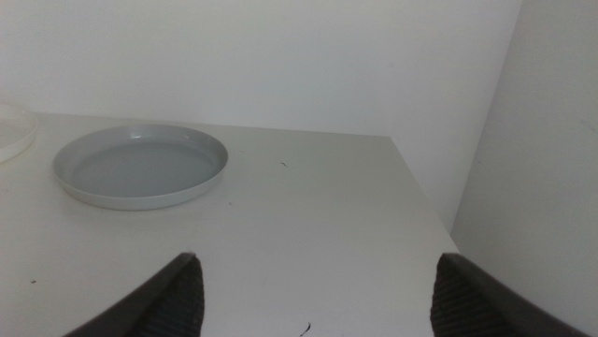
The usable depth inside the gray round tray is 17 mm.
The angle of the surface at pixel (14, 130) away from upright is 86 degrees.
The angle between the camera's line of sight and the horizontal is 27 degrees.
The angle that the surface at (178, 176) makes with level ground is 1 degree.
